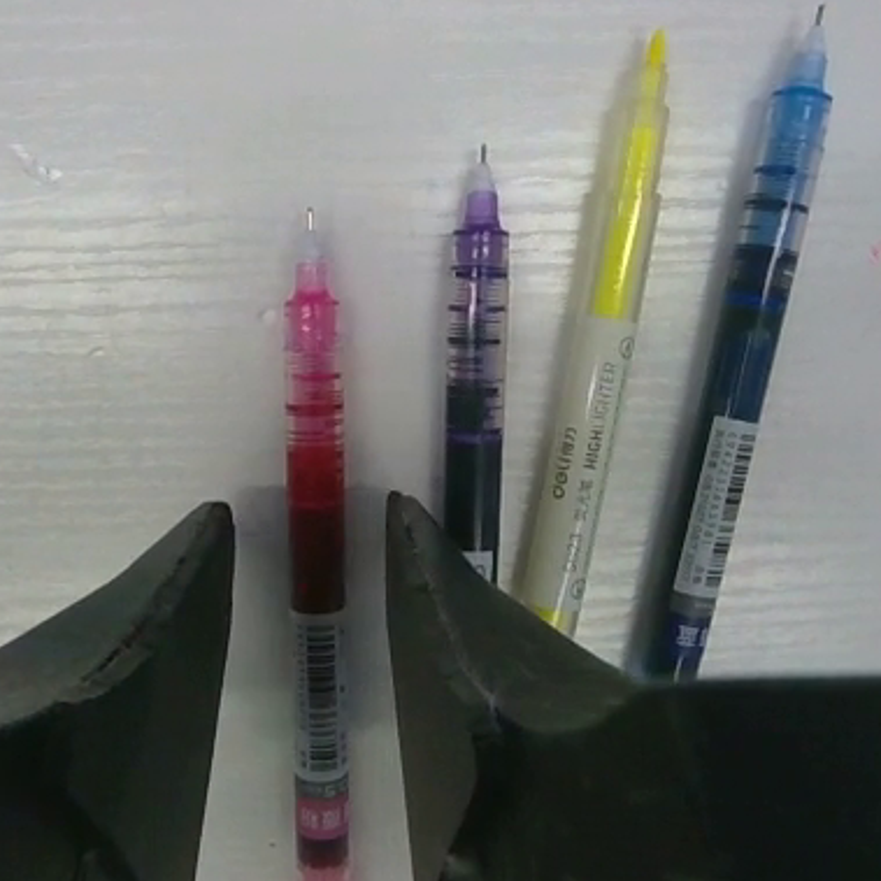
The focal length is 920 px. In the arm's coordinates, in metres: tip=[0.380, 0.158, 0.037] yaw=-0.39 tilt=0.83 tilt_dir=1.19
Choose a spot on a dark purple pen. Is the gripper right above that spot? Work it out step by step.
Dark purple pen: at (482, 245)
Spot straight below the gripper: (307, 520)
Error right in the picture ~ 0.029 m
Error up in the picture ~ 0.044 m
Picture right, in the arm's axes = (cos(yaw), sin(yaw)) = (cos(-0.39), sin(-0.39)) = (0.925, -0.380)
Picture up, in the arm's axes = (-sin(yaw), cos(yaw)) = (0.380, 0.925)
Move = error right * picture right + error up * picture up = 0.029 * (0.925, -0.380) + 0.044 * (0.380, 0.925) = (0.044, 0.030) m
New position = tip + move = (0.380, 0.158) + (0.044, 0.030) = (0.424, 0.188) m
Distance to move = sqrt(0.044**2 + 0.030**2) = 0.053 m
Lined up (within 0.02 m)? 0.053 >= 0.02, so no
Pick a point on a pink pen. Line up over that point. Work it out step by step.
Pink pen: at (312, 314)
Spot straight below the gripper: (307, 520)
Error right in the picture ~ 0.002 m
Error up in the picture ~ 0.033 m
Picture right, in the arm's axes = (cos(yaw), sin(yaw)) = (cos(-0.39), sin(-0.39)) = (0.925, -0.380)
Picture up, in the arm's axes = (-sin(yaw), cos(yaw)) = (0.380, 0.925)
Move = error right * picture right + error up * picture up = 0.002 * (0.925, -0.380) + 0.033 * (0.380, 0.925) = (0.014, 0.030) m
New position = tip + move = (0.380, 0.158) + (0.014, 0.030) = (0.394, 0.188) m
Distance to move = sqrt(0.014**2 + 0.030**2) = 0.033 m
Lined up before moving (within 0.02 m)? 0.033 >= 0.02, so no
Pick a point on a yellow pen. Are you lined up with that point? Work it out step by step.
Yellow pen: at (579, 445)
Spot straight below the gripper: (307, 520)
Error right in the picture ~ 0.045 m
Error up in the picture ~ 0.011 m
Picture right, in the arm's axes = (cos(yaw), sin(yaw)) = (cos(-0.39), sin(-0.39)) = (0.925, -0.380)
Picture up, in the arm's axes = (-sin(yaw), cos(yaw)) = (0.380, 0.925)
Move = error right * picture right + error up * picture up = 0.045 * (0.925, -0.380) + 0.011 * (0.380, 0.925) = (0.046, -0.007) m
New position = tip + move = (0.380, 0.158) + (0.046, -0.007) = (0.426, 0.151) m
Distance to move = sqrt(0.046**2 + (-0.007)**2) = 0.047 m
Lined up (within 0.02 m)? 0.047 >= 0.02, so no
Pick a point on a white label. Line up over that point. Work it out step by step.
White label: at (731, 445)
Spot straight below the gripper: (307, 520)
Error right in the picture ~ 0.069 m
Error up in the picture ~ 0.011 m
Picture right, in the arm's axes = (cos(yaw), sin(yaw)) = (cos(-0.39), sin(-0.39)) = (0.925, -0.380)
Picture up, in the arm's axes = (-sin(yaw), cos(yaw)) = (0.380, 0.925)
Move = error right * picture right + error up * picture up = 0.069 * (0.925, -0.380) + 0.011 * (0.380, 0.925) = (0.068, -0.016) m
New position = tip + move = (0.380, 0.158) + (0.068, -0.016) = (0.448, 0.142) m
Distance to move = sqrt(0.068**2 + (-0.016)**2) = 0.070 m
Lined up before moving (within 0.02 m)? 0.070 >= 0.02, so no
